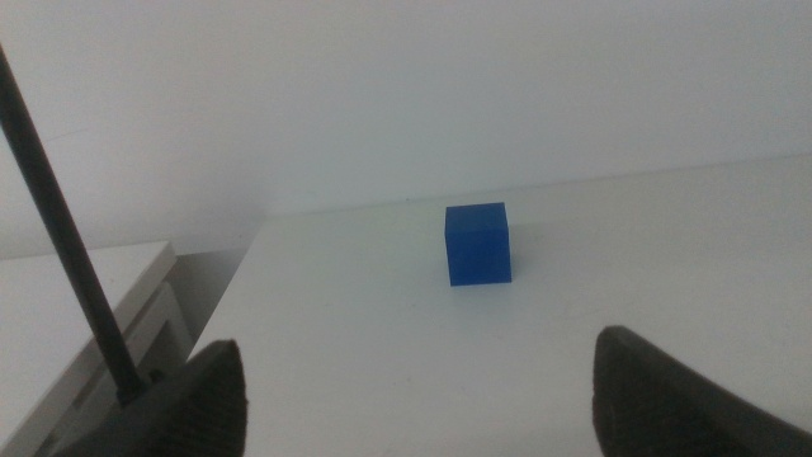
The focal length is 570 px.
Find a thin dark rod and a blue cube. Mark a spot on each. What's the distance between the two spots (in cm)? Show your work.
Thin dark rod: at (64, 217), depth ≈ 42.1 cm
Blue cube: at (478, 244), depth ≈ 45.6 cm
Difference in the image plane ≈ 30.7 cm
Depth difference = 45.6 - 42.1 = 3.5 cm
Distance = √(difference in the image plane² + depth difference²) = √(30.7² + 3.5²) = 30.9 cm
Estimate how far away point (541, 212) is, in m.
0.583
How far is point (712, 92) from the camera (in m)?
0.593
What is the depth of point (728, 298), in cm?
41.1
